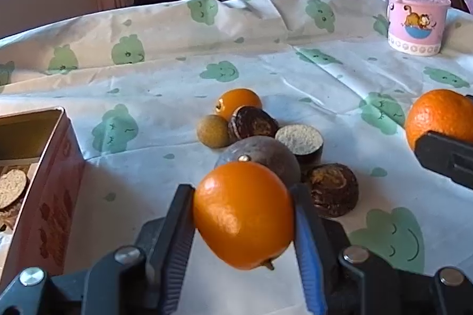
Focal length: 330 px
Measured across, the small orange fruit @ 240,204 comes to 0.033 metres.
